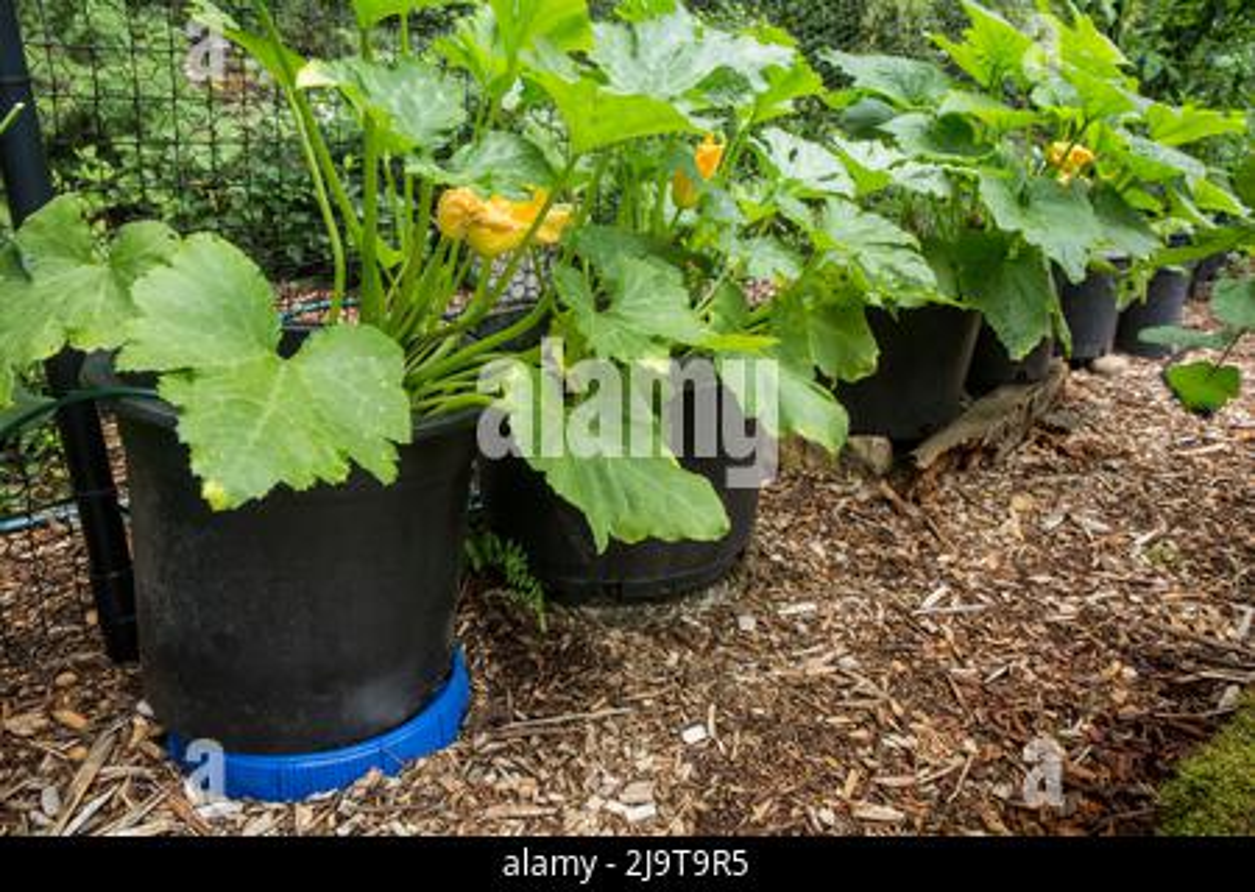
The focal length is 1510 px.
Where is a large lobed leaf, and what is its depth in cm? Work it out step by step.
Position in the image: (260, 386)
Opposite edges: (135, 288), (394, 475)
Apparent span = √((394 - 135)² + (475 - 288)²) = 319 px
Physical span ≈ 30.4 cm
Depth = focal length × physical span / apparent span = 1510 × 30.4 / 319 = 143.9 cm
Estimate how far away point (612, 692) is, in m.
1.993
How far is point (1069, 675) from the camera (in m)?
2.091
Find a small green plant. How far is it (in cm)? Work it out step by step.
Position in the image: (508, 570)
Opposite edges: (472, 533), (548, 628)
Apparent span = √((548 - 472)² + (628 - 533)²) = 122 px
Physical span ≈ 16.8 cm
Depth = focal length × physical span / apparent span = 1510 × 16.8 / 122 = 207.9 cm
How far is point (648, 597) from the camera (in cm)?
216.8
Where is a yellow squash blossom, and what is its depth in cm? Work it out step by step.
Position in the image: (500, 221)
Opposite edges: (436, 218), (570, 221)
Apparent span = √((570 - 436)² + (221 - 218)²) = 134 px
Physical span ≈ 14.6 cm
Depth = focal length × physical span / apparent span = 1510 × 14.6 / 134 = 164.5 cm
